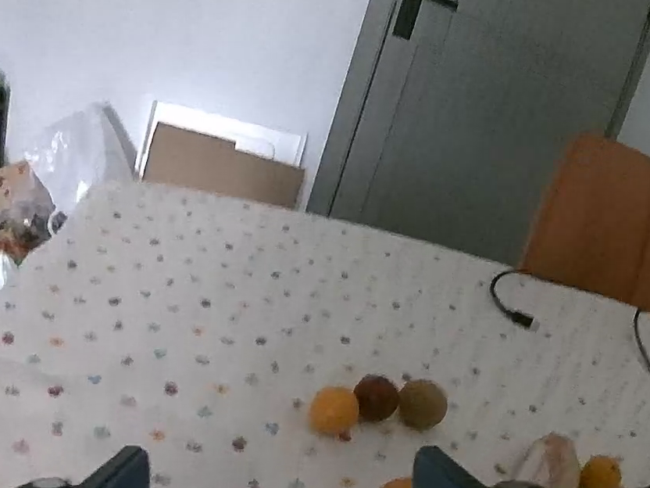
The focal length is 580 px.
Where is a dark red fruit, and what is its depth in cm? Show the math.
Pixel: (376, 397)
Opposite edges: (372, 374), (382, 421)
Span in the image = sqrt((382 - 372)**2 + (421 - 374)**2) = 48 px
True span ~ 2.6 cm
Depth = focal length * true span / span in the image = 580 * 2.6 / 48 = 31.4 cm
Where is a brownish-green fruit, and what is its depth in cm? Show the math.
Pixel: (421, 403)
Opposite edges: (423, 379), (423, 431)
Span in the image = 431 - 379 = 52 px
True span ~ 2.8 cm
Depth = focal length * true span / span in the image = 580 * 2.8 / 52 = 31.2 cm
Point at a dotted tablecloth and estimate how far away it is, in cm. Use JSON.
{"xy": [150, 345], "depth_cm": 31.4}
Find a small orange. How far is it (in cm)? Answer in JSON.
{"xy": [599, 475], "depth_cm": 29.1}
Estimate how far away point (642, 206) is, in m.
0.75
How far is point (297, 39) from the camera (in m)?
1.55
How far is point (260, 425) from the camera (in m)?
0.28
